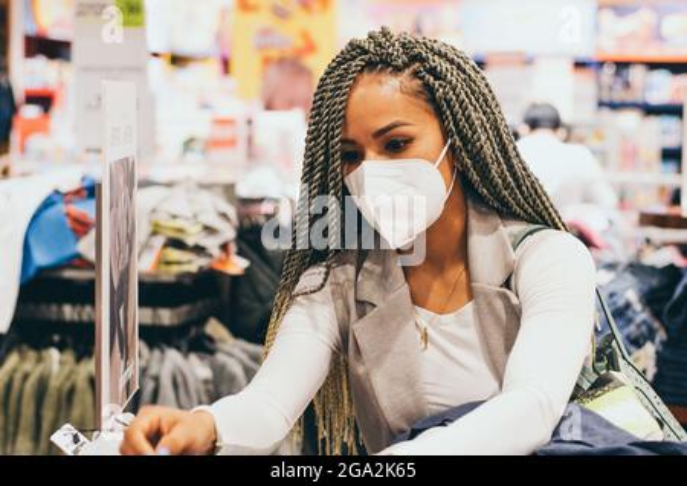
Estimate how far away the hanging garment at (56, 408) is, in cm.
326.8
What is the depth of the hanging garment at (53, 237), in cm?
316.9
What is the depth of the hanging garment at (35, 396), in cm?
326.6
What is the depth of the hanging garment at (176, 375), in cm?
331.4
